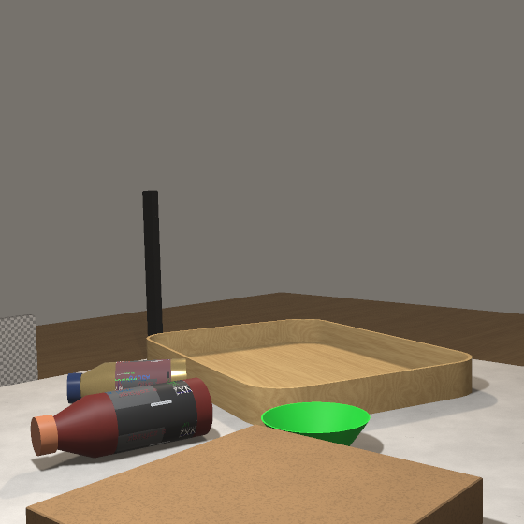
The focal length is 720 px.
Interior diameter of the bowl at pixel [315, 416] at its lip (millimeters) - 86 mm
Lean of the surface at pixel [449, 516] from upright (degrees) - 0°
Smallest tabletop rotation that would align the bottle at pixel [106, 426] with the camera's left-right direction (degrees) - 32°
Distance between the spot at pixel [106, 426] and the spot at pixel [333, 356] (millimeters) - 437 mm
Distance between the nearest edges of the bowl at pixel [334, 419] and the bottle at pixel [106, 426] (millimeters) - 45 mm
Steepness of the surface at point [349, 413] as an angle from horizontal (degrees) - 55°
